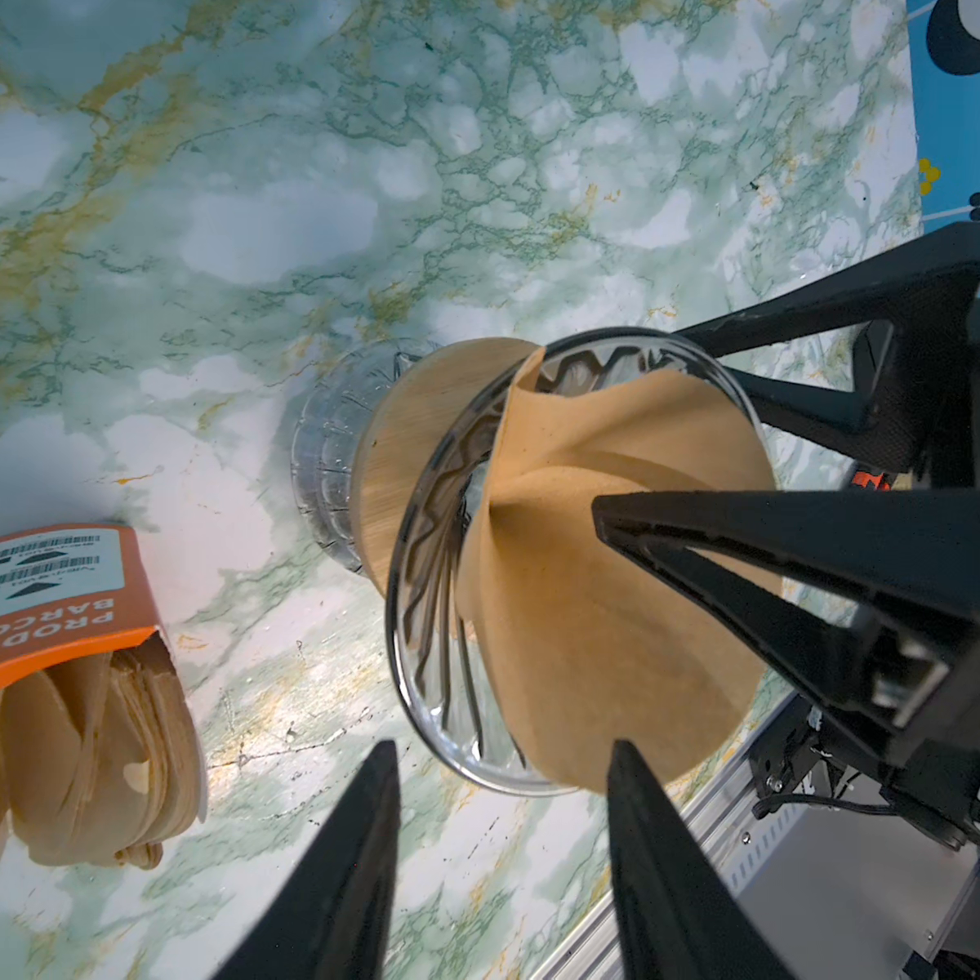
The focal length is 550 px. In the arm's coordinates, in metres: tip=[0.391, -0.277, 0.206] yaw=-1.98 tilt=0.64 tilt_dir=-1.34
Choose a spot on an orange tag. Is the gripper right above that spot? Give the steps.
Orange tag: at (39, 600)
Going straight down, the gripper lands at: (422, 687)
Gap right in the image ≈ -0.077 m
Gap up in the image ≈ 0.009 m
Image right, in the arm's axes = (cos(yaw), sin(yaw)) = (cos(-1.98), sin(-1.98)) = (-0.398, -0.917)
Image up, in the arm's axes = (-sin(yaw), cos(yaw)) = (0.917, -0.398)
Move = gap right · image right + gap up · image up = -0.077 · (-0.398, -0.917) + 0.009 · (0.917, -0.398) = (0.039, 0.067) m
New position = tip + move = (0.391, -0.277) + (0.039, 0.067) = (0.430, -0.210) m
Length of the move = √(0.039² + 0.067²) = 0.078 m
Lined up (within 0.02 m)? 0.078 ≥ 0.02, so no
